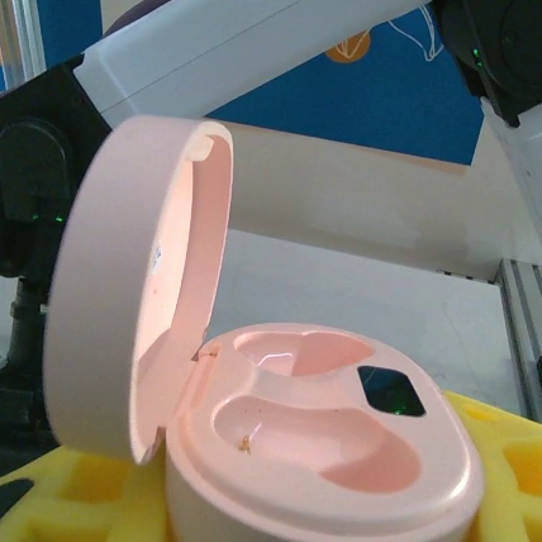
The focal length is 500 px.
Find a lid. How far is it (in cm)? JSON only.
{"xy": [148, 219], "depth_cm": 5.5}
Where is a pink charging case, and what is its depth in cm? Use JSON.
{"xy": [280, 422], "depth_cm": 6.9}
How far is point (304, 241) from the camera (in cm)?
76.4
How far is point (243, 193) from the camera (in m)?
0.750
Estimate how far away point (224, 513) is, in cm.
5.5
